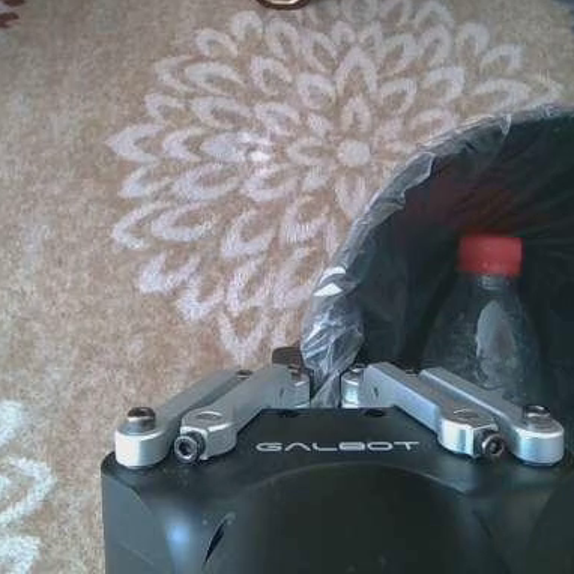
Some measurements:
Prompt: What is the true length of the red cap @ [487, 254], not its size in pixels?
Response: about 26 millimeters

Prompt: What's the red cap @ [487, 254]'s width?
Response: about 17 millimeters

